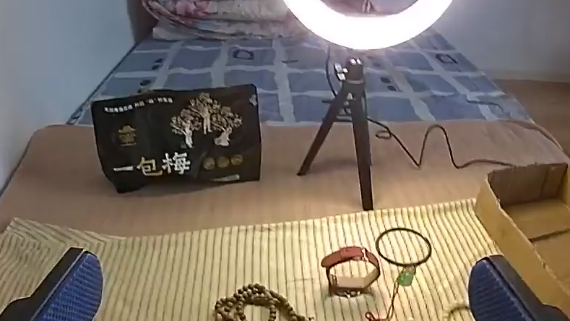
Is the dark snack bag's width under 29 cm? (yes/no)
Answer: yes
The length of the dark snack bag is what? Answer in a sentence.
Answer: The maximum extent of the dark snack bag is roughly 23.2 cm.
